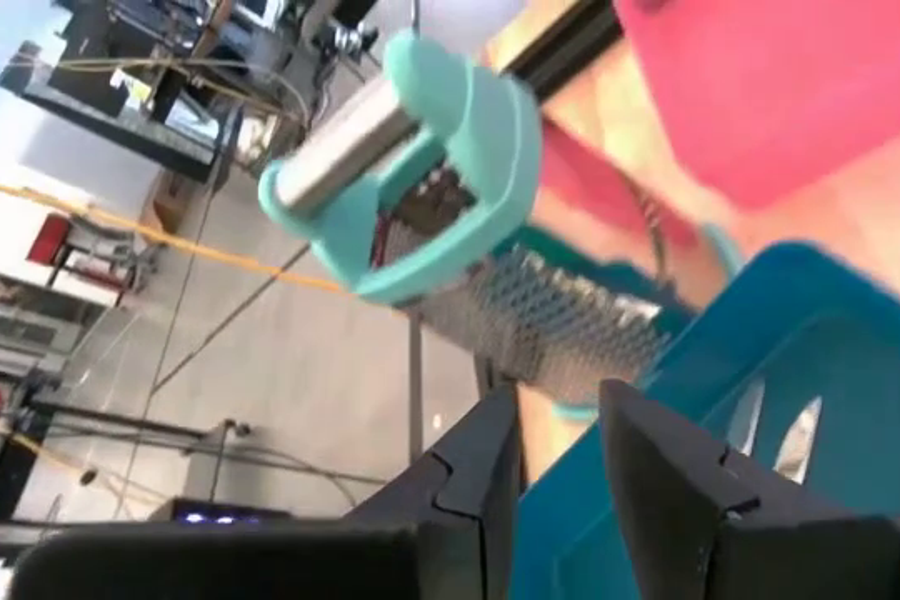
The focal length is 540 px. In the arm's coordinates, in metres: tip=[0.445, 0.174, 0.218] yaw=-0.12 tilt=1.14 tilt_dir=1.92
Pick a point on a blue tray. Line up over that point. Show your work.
Blue tray: pixel (804, 332)
Spot straight below the gripper: (872, 542)
Offset right in the image ~ 0.004 m
Offset up in the image ~ 0.105 m
Image right, in the arm's axes = (cos(yaw), sin(yaw)) = (cos(-0.12), sin(-0.12)) = (0.993, -0.120)
Image up, in the arm's axes = (-sin(yaw), cos(yaw)) = (0.120, 0.993)
Move = offset right * image right + offset up * image up = 0.004 * (0.993, -0.120) + 0.105 * (0.120, 0.993) = (0.017, 0.104) m
New position = tip + move = (0.445, 0.174) + (0.017, 0.104) = (0.462, 0.278) m
Length of the move = sqrt(0.017**2 + 0.104**2) = 0.105 m
Lined up already (within 0.02 m)? 0.105 >= 0.02, so no
